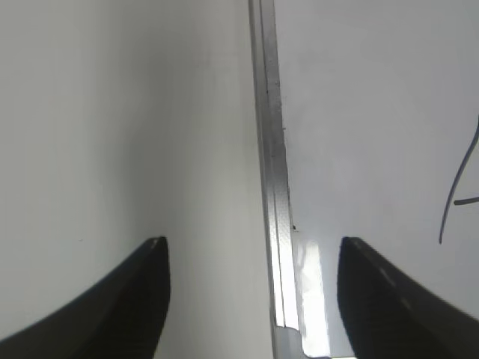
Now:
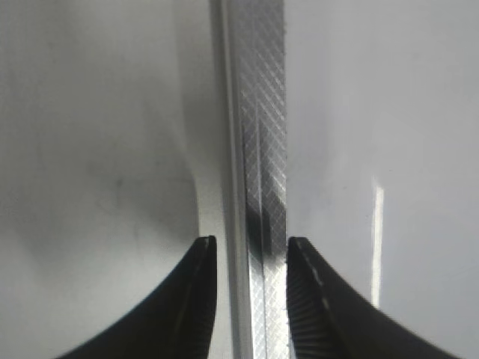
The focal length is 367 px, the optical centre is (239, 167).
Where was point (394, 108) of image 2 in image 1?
[337, 22]
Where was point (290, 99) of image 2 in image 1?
[279, 19]
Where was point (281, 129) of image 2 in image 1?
[275, 32]
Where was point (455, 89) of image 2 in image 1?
[373, 11]
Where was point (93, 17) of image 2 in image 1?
out of view
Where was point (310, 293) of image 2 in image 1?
on the gripper
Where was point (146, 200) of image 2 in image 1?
[215, 66]
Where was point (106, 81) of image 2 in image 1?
[202, 16]
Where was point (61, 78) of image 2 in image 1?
[187, 16]
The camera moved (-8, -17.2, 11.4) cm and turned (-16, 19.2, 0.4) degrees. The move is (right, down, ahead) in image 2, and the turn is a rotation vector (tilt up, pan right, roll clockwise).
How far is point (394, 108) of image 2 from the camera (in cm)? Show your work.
In image 1: (337, 22)
Lens distortion: small
With the camera's turn undone = (337, 22) rotated by (16, -19.2, -0.4) degrees = (215, -108)
Disparity in y = -108 - 108 = -216 px
Pixels from centre = -108 - 167 = -275 px
Depth = (focal length × move down - pixels from centre × move ahead) / disparity = (367 × (-17.2) - (-275) × 11.4) / (-216) = (-6312.4 - (-3135)) / (-216) = -3177.4 / (-216) = 14.7 cm
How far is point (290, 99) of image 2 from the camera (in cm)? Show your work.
In image 1: (279, 19)
Lens distortion: small
With the camera's turn undone = (279, 19) rotated by (16, -19.2, -0.4) degrees = (148, -125)
Disparity in y = -125 - 99 = -224 px
Pixels from centre = -125 - 167 = -292 px
Depth = (focal length × move down - pixels from centre × move ahead) / disparity = (367 × (-17.2) - (-292) × 11.4) / (-224) = (-6312.4 - (-3328.8)) / (-224) = -2983.6 / (-224) = 13.3 cm
